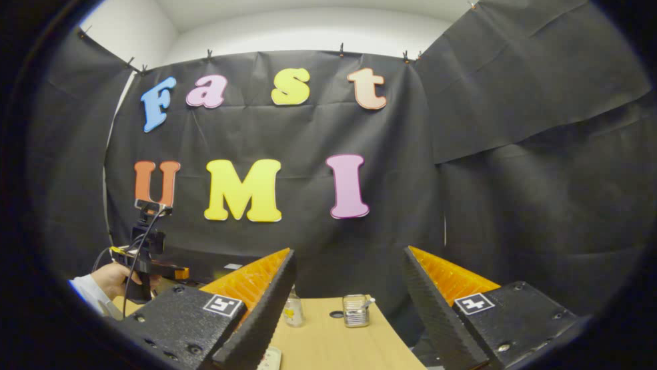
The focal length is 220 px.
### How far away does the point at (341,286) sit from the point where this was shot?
~88.2 cm

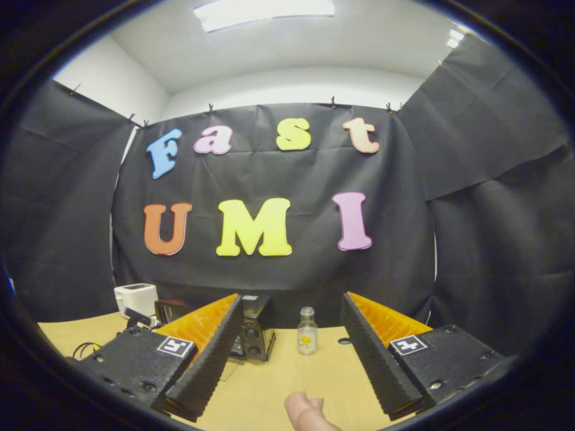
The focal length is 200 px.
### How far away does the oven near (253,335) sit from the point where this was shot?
~42.9 cm

